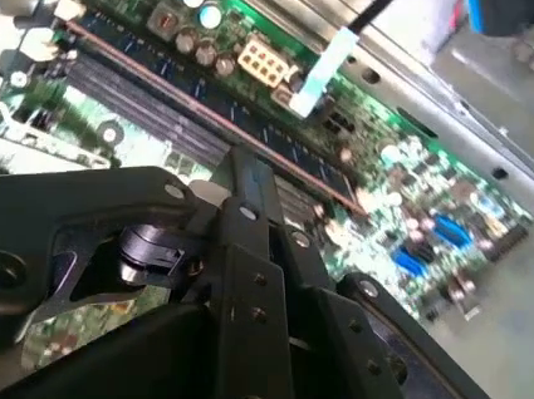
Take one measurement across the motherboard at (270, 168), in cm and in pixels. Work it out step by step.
True size ~ 23.6 cm
Edge pixels: (31, 30), (475, 287)
Apparent size = sqrt((475 - 31)**2 + (287 - 30)**2) = 513 px
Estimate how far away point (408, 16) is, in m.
0.208
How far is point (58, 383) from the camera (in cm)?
6.3
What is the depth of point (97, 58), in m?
0.199
